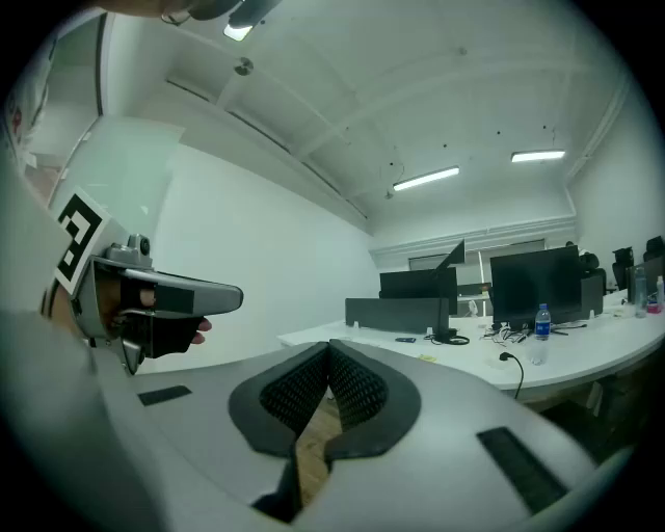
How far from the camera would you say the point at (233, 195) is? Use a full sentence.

The point at (233, 195) has a depth from the camera of 1.51 metres.

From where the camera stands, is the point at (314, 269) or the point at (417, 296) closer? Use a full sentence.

Comparing how far the point at (314, 269) and the point at (417, 296) are from the camera, the nearer is the point at (417, 296).

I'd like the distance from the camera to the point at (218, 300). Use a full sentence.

The depth of the point at (218, 300) is 0.12 metres.

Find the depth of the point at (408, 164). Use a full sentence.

The distance between the lens and the point at (408, 164) is 2.70 metres.

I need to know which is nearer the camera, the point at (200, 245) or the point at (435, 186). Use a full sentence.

In this photo, of the point at (200, 245) and the point at (435, 186), the one closer to the camera is the point at (200, 245).

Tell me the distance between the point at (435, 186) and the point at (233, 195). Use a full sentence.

As the crow flies, the point at (435, 186) to the point at (233, 195) is 4.03 metres.

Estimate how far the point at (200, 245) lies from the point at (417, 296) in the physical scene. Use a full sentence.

The point at (417, 296) and the point at (200, 245) are 1.94 metres apart.

